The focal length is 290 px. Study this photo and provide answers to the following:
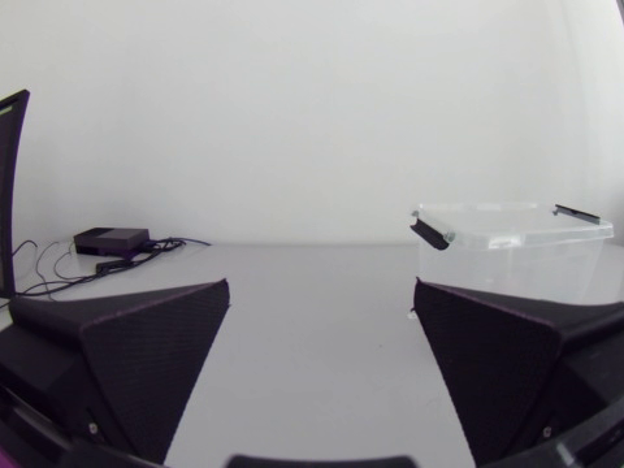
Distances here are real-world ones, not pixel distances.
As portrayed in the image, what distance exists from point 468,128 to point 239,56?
0.670 metres

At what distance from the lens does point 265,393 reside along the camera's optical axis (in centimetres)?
29.5

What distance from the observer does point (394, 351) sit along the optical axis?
0.362 m

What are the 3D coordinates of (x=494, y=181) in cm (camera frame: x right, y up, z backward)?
(54.4, 14.9, -74.7)

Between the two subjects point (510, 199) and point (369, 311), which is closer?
point (369, 311)

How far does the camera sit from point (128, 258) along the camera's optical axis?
687mm

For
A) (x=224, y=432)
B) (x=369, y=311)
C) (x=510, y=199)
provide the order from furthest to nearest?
(x=510, y=199) > (x=369, y=311) > (x=224, y=432)

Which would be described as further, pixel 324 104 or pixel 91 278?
pixel 324 104

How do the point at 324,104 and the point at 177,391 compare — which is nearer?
the point at 177,391

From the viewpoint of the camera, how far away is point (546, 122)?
0.683 meters

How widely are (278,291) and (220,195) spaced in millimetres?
375

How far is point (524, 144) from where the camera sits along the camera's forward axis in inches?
27.93

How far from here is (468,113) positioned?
69.7 centimetres

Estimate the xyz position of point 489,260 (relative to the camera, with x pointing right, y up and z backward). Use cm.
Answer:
(17.5, -2.9, -25.4)

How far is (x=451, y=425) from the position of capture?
226 mm

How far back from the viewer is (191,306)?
8.8 centimetres

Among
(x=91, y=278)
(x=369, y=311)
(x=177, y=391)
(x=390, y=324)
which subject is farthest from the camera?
(x=91, y=278)

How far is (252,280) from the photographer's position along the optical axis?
597 mm

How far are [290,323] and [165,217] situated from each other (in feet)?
1.904

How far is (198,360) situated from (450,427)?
0.267 metres

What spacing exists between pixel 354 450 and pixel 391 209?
2.138 ft

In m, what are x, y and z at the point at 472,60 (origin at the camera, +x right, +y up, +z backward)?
(0.464, 0.494, -0.649)

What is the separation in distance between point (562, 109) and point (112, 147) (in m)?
1.503
